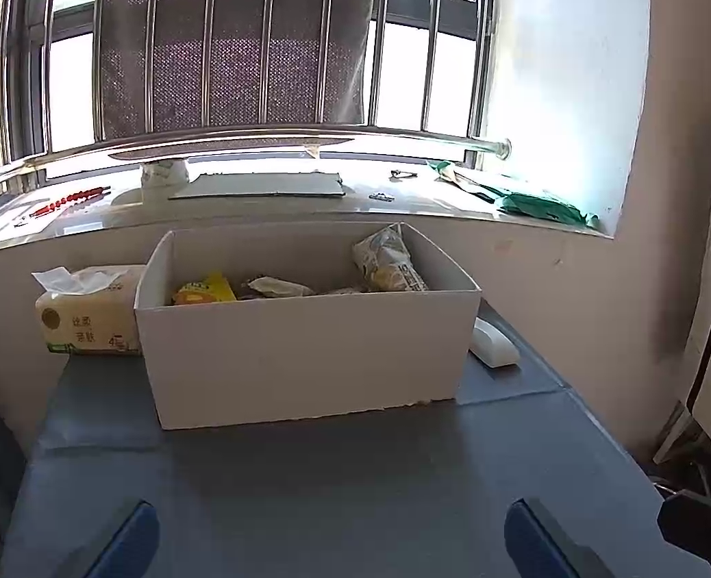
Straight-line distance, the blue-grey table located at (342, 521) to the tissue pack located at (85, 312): 346 mm.
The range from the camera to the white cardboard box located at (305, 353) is 331 mm.
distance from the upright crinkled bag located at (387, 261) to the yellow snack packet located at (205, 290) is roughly 200 mm
